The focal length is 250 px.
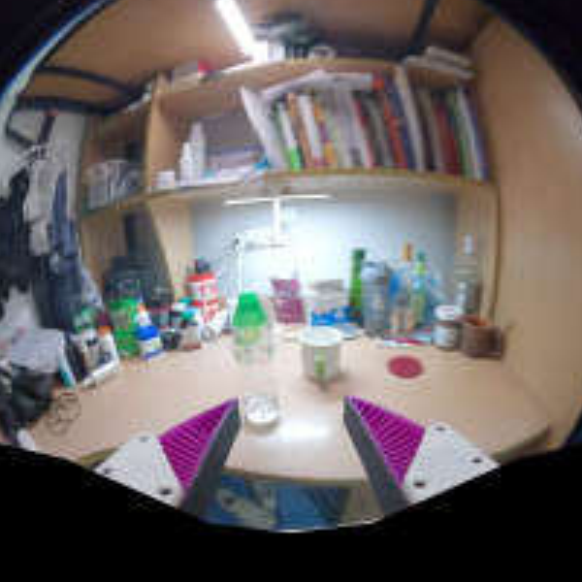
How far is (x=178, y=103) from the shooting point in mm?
595

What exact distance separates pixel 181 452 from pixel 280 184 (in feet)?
2.113

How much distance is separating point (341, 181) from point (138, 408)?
2.424 ft

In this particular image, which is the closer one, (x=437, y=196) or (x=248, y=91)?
(x=248, y=91)

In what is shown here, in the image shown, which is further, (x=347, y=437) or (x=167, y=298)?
(x=167, y=298)

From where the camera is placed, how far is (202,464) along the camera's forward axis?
0.268 feet

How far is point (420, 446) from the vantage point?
81 millimetres

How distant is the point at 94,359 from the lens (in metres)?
0.530

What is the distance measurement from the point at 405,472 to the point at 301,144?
2.226ft

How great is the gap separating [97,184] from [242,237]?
607 mm

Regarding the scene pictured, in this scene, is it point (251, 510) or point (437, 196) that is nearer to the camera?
point (251, 510)

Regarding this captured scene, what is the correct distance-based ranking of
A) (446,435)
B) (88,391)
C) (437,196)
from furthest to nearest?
(437,196) > (88,391) > (446,435)

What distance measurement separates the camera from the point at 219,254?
1.037 meters

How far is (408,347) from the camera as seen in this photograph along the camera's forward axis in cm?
64.5

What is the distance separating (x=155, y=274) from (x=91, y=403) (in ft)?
2.457

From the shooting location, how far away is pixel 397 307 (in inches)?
27.93

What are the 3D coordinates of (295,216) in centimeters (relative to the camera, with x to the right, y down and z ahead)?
(1.7, -28.6, 95.2)

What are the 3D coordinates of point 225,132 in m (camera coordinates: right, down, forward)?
(-0.257, -0.631, 0.841)

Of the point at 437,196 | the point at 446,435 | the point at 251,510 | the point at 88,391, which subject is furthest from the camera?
the point at 437,196

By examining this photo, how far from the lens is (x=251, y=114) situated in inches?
21.79

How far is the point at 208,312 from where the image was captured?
2.778 ft

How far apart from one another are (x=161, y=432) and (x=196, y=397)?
0.406 ft

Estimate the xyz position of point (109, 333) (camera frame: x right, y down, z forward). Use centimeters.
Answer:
(-52.0, 11.4, 58.2)
